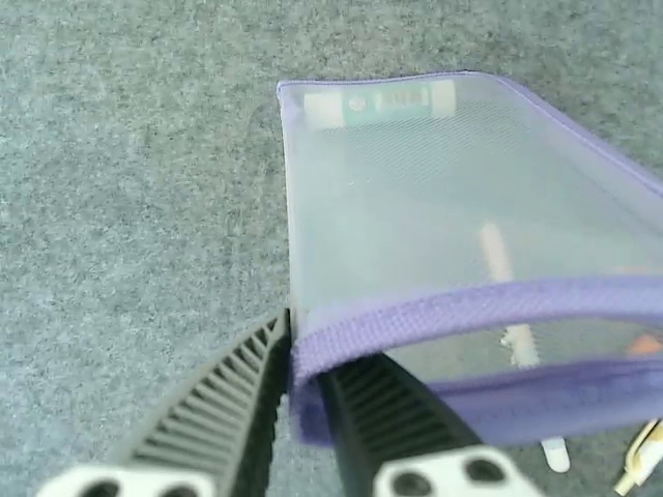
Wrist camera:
Pixel <600, 28> is how far from pixel <122, 85> (inches)? Leave out the unit. Answer: 11.3
camera to pixel <102, 340> distance pls
(Unit: inches) Leave out the unit. Answer: 10.9
What's the depth to pixel <197, 180> (inches)? Leave out the unit. Answer: 11.0
How distant is pixel <46, 184> from pixel <197, 180> (inches)? Leave out the unit. Answer: 3.6
Let me know the depth of pixel <122, 85>. (Unit: inches) Leave out the unit. Answer: 11.2
